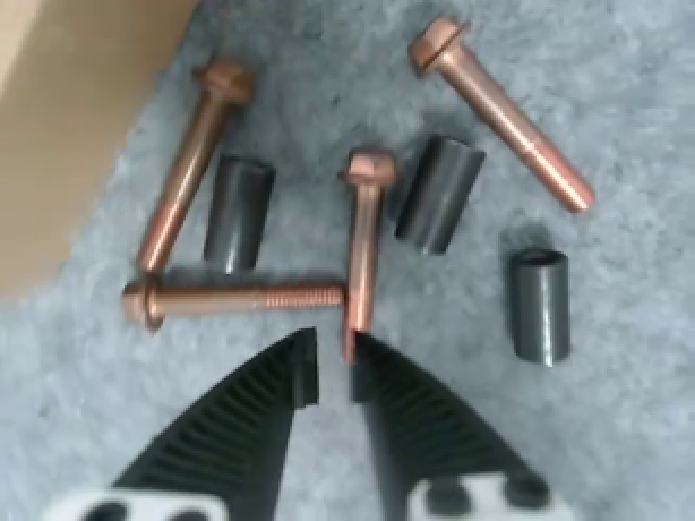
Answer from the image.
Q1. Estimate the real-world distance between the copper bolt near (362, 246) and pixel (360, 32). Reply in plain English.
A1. I'd say 66 millimeters.

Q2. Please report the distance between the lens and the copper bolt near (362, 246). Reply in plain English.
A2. Approximately 159 millimeters.

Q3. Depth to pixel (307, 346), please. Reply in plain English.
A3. It's 116 millimeters away.

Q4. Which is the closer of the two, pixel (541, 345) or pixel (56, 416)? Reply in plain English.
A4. Pixel (541, 345), I think.

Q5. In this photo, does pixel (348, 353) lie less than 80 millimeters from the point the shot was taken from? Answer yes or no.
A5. no

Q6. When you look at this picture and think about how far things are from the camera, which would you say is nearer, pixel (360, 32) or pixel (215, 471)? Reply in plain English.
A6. Pixel (215, 471) is nearer.

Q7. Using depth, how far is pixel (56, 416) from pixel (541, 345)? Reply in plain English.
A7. Just about 186 millimeters.

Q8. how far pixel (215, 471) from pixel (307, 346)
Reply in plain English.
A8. About 42 millimeters apart.

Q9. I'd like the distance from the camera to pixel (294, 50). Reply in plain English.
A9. The depth is 155 millimeters.

